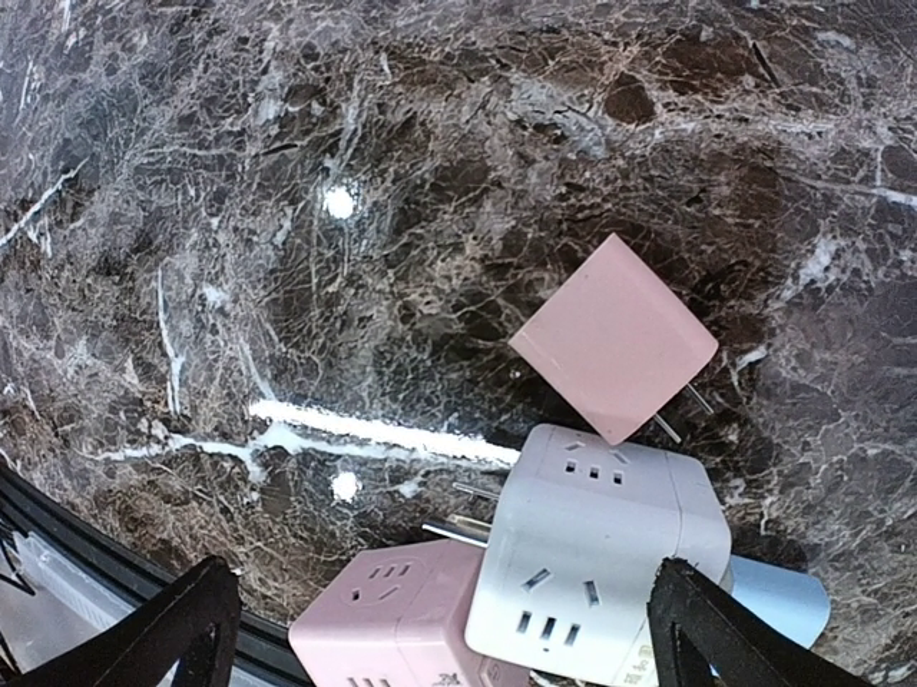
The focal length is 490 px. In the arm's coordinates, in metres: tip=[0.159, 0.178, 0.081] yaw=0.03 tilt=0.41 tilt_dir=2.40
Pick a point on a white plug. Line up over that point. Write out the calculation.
White plug: pixel (591, 515)
Going straight down, the gripper lands at: (512, 462)
Offset right in the picture ≈ 0.027 m
Offset up in the picture ≈ 0.010 m (as if seen from straight overhead; perspective puts the point's pixel below the landing spot)
Picture right, in the arm's axes = (cos(yaw), sin(yaw)) = (cos(0.03), sin(0.03)) = (1.000, 0.030)
Picture up, in the arm's axes = (-sin(yaw), cos(yaw)) = (-0.030, 1.000)
Move = offset right · picture right + offset up · picture up = 0.027 · (1.000, 0.030) + 0.010 · (-0.030, 1.000) = (0.027, 0.011) m
Goal = tip + move = (0.159, 0.178) + (0.027, 0.011) = (0.186, 0.189) m
Distance to move = √(0.027² + 0.011²) = 0.029 m
Lined up before moving (within 0.02 m)? 0.029 ≥ 0.02, so no
